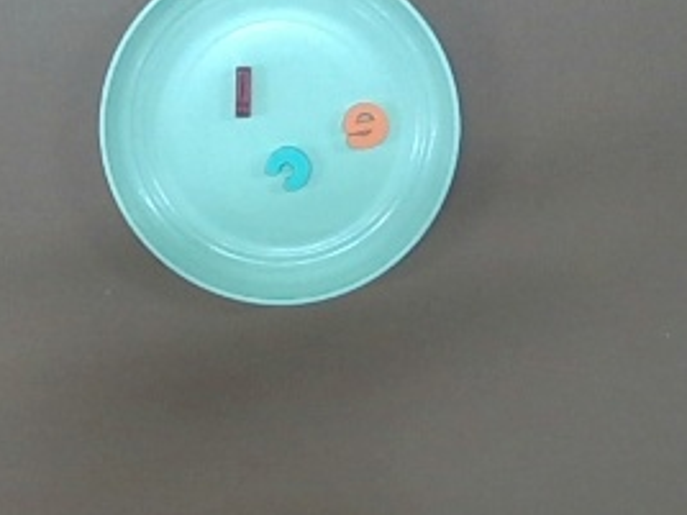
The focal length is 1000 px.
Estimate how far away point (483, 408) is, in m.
0.606
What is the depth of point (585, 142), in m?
0.575
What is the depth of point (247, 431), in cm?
60.7
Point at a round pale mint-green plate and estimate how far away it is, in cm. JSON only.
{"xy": [326, 39], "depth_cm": 55.5}
